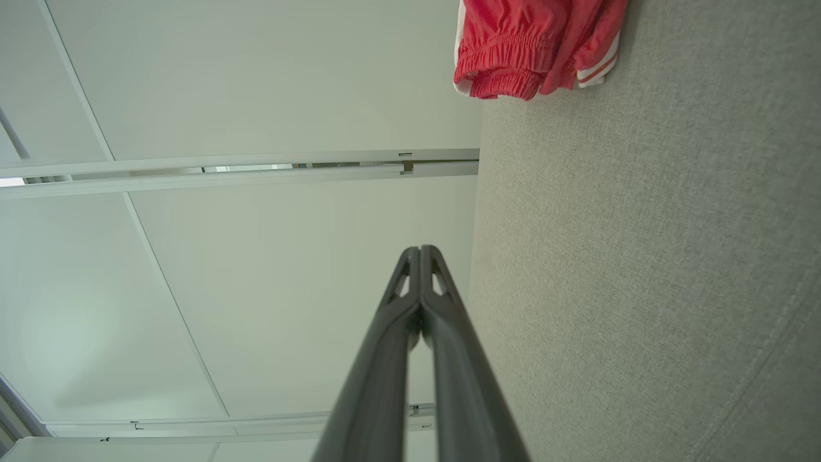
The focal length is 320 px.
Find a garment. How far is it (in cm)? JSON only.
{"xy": [534, 43], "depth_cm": 19.2}
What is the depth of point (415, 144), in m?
0.827
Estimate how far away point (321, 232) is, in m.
0.904
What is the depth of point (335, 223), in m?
0.897
